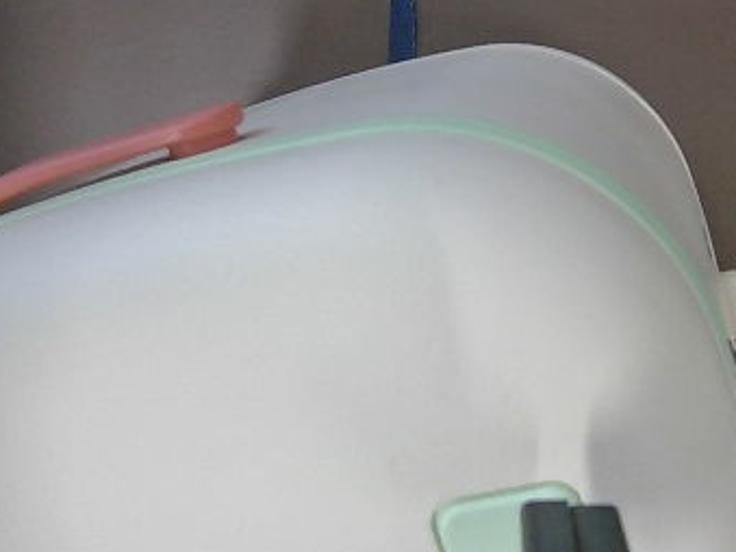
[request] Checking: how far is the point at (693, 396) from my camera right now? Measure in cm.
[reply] 17.0 centimetres
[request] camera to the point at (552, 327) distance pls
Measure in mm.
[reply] 163 millimetres
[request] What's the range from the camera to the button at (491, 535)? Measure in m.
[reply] 0.171 metres
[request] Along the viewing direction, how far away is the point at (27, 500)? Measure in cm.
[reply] 19.5 centimetres
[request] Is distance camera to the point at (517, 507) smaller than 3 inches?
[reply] no
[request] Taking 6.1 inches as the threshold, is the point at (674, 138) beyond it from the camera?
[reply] yes
